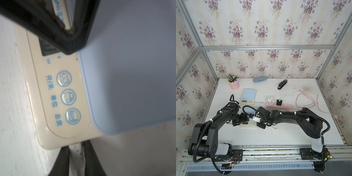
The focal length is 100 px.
Operator: What vertical offset, in the gripper frame, lies between the white charging plug seen at (77, 153) and the gripper's approach axis (cm)?
Robot: down: 0.8
Operator: How far do the fingertips need to slide left or right to match up with the white charging plug seen at (77, 153) (cm)?
Robot: right: 0.1
